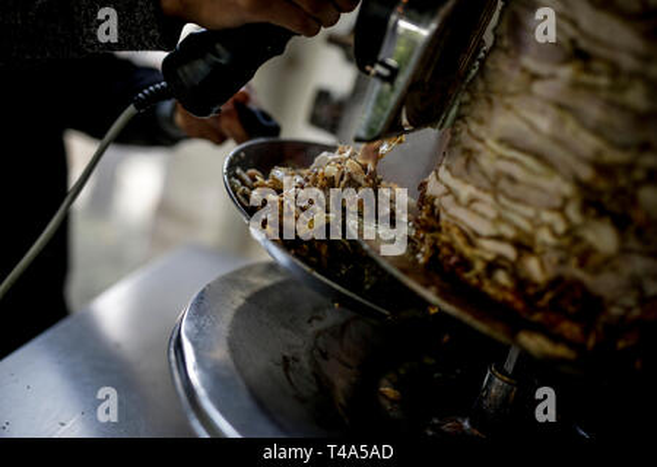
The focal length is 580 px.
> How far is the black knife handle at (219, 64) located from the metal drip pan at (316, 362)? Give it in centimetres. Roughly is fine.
32 centimetres
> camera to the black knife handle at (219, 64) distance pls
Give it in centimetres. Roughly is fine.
56 centimetres
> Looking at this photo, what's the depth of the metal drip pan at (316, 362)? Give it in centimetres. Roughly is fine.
61 centimetres
